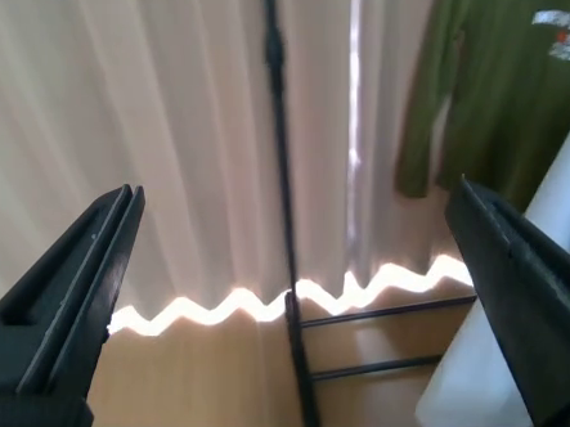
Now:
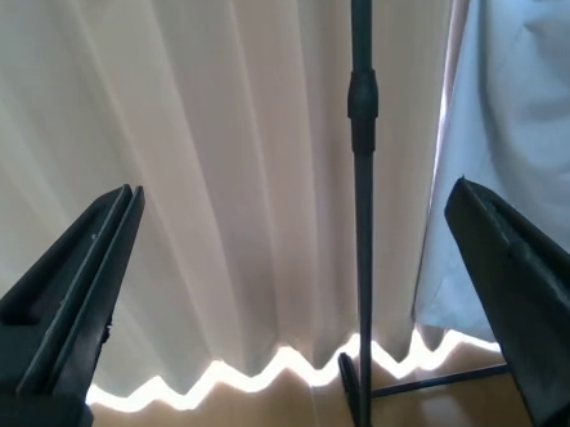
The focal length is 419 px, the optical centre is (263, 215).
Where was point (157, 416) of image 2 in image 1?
[125, 340]
